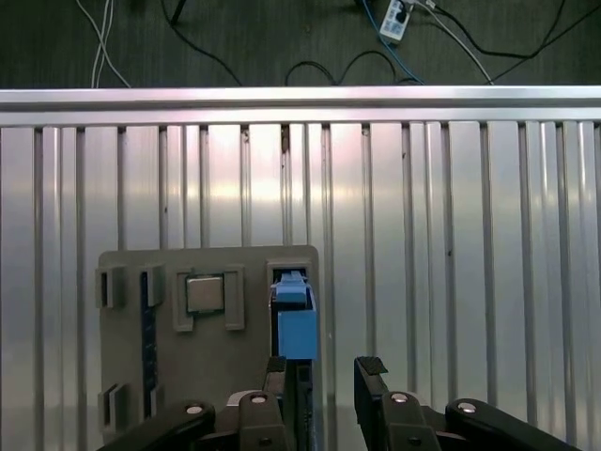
Relative to the camera, the point at (x=400, y=256) sits at a depth of 37cm.
Along the camera's viewing axis, the point at (x=136, y=264) is 35cm out.
The image puts the point at (x=200, y=272) at a depth of 35cm.
